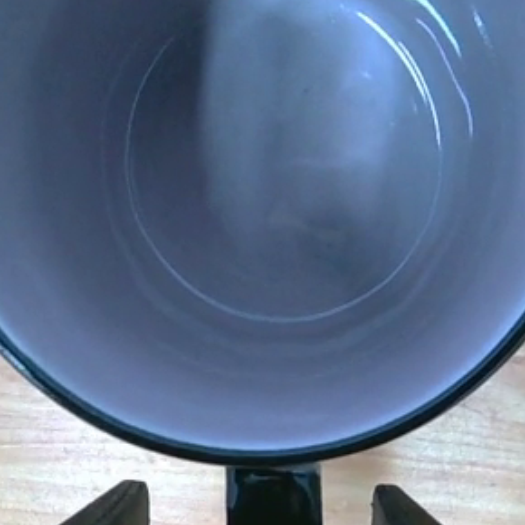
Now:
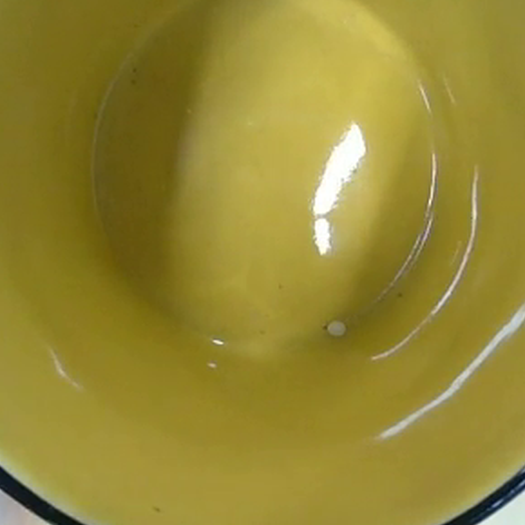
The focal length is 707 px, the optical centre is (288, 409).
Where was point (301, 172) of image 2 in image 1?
out of view
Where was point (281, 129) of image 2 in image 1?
out of view
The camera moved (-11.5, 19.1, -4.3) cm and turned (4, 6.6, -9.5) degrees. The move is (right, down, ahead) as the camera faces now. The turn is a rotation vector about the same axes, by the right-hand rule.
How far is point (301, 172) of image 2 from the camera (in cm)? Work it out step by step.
In image 1: out of view, so can't triangulate
Estimated depth ≈ 14.5 cm
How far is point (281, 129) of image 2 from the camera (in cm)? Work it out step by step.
In image 1: out of view, so can't triangulate
Estimated depth ≈ 14.2 cm
